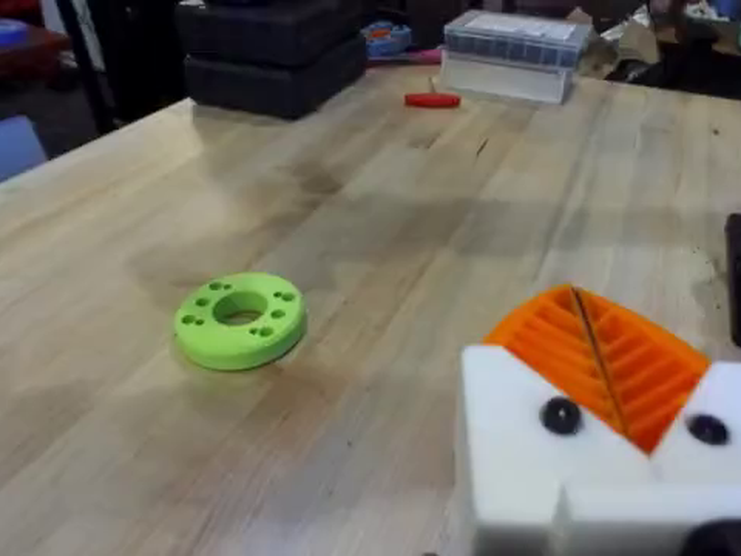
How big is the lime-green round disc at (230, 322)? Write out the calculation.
Actual size ~ 8.8 cm
Edges: (175, 322), (304, 322)
Size in the image = 304 - 175 = 129 px
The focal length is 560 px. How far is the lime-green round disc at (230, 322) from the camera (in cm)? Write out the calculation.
Depth = focal length * actual size / size in the image = 560 * 8.8 / 129 = 38.2 cm
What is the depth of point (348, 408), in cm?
35.9
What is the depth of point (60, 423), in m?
0.342
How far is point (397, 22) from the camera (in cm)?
101.2
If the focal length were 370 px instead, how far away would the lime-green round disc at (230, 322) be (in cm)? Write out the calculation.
Depth = focal length * actual size / size in the image = 370 * 8.8 / 129 = 25.2 cm
